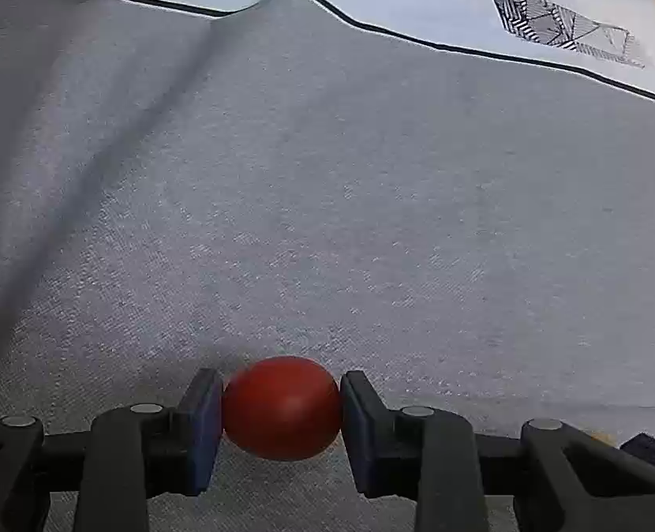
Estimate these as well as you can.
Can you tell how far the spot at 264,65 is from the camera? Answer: 10.6 inches.
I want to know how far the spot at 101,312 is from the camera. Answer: 7.8 inches.
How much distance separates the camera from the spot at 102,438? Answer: 3.5 inches.
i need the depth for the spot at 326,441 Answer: 5.8 inches.
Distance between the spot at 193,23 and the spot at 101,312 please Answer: 6.6 inches.
